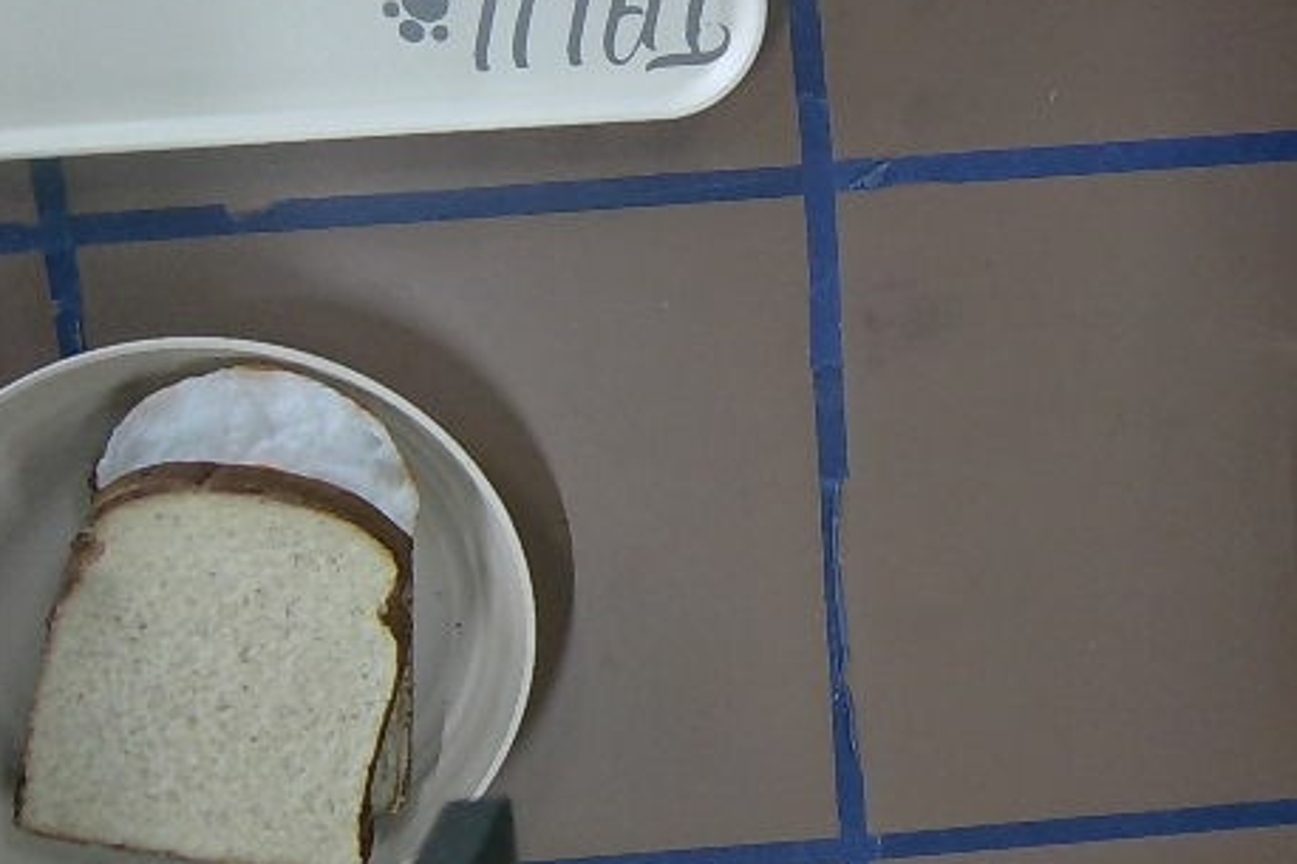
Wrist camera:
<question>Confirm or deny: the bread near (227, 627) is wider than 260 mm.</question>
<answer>no</answer>
